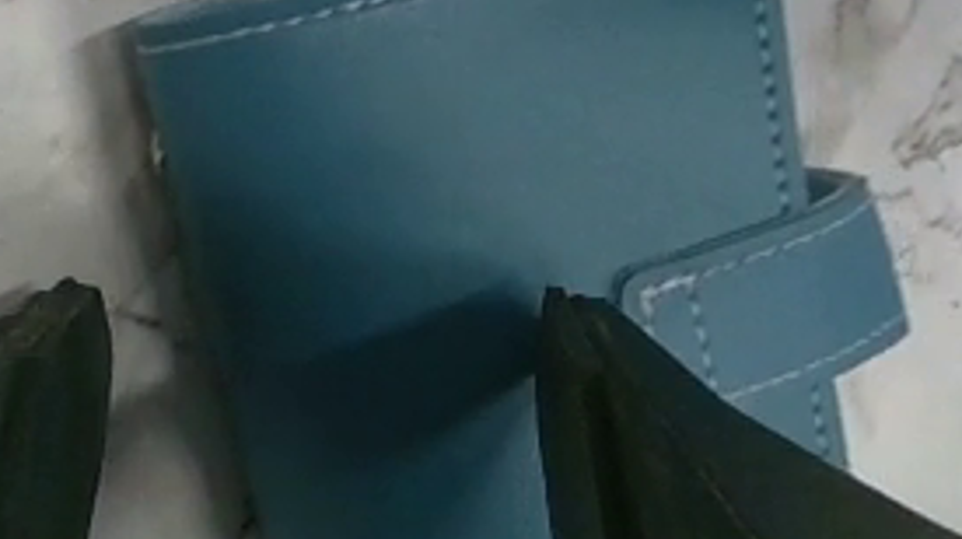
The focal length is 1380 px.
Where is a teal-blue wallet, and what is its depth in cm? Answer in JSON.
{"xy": [442, 127], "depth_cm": 14.7}
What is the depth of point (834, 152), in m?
0.25
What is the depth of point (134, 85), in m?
0.16
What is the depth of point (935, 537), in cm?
8.3
